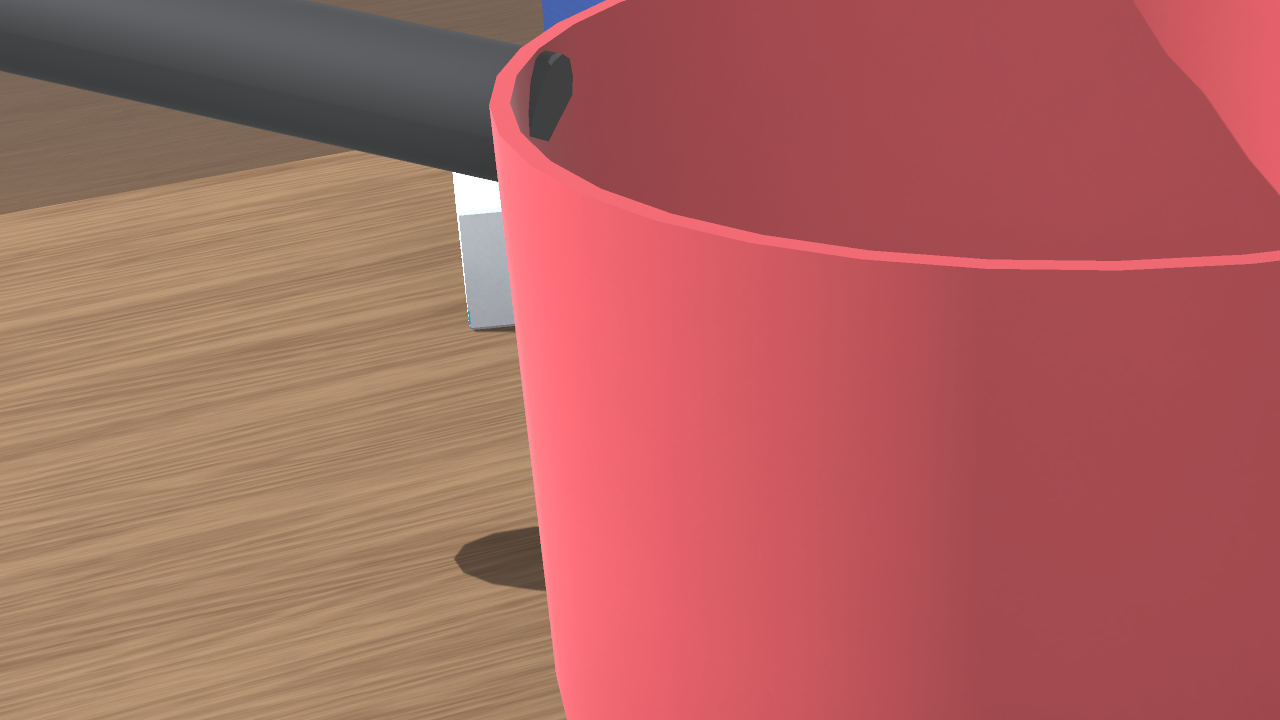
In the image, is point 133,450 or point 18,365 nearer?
point 133,450

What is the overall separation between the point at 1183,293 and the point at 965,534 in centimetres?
4.0

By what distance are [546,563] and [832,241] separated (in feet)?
0.338

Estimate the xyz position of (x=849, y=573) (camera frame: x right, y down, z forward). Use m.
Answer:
(0.026, 0.026, 0.295)

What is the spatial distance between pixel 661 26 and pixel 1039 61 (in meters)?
0.074

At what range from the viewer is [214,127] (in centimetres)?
381.1

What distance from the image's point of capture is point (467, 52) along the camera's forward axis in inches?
14.45

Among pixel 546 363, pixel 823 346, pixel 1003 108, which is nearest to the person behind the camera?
pixel 823 346

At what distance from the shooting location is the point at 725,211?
1.380ft

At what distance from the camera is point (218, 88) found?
14.73 inches

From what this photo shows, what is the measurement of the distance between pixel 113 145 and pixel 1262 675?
3.601 metres

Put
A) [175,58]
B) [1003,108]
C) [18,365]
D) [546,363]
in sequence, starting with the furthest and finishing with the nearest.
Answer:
[18,365]
[1003,108]
[175,58]
[546,363]

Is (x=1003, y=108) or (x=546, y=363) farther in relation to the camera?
(x=1003, y=108)

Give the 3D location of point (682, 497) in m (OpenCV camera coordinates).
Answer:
(0.005, 0.018, 0.307)

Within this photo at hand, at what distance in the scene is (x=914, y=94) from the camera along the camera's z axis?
1.409 ft

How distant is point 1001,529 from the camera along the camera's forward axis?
284 millimetres

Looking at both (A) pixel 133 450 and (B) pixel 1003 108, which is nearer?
(B) pixel 1003 108

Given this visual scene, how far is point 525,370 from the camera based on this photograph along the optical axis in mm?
345

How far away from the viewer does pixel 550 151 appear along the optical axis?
0.374 meters

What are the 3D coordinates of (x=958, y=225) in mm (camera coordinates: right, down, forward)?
(59, -25, 440)

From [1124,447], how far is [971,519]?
0.021 m

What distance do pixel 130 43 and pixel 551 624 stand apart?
0.372 feet

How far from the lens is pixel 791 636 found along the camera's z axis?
0.304 m
